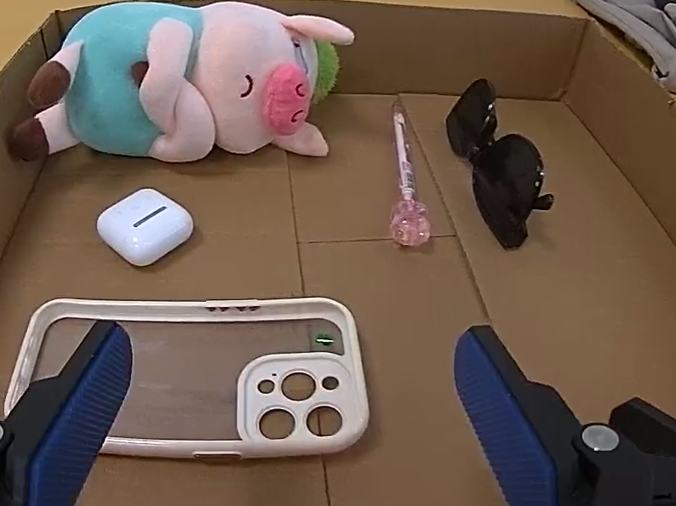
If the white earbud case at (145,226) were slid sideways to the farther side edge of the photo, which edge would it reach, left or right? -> right
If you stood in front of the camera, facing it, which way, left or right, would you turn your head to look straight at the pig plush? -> right
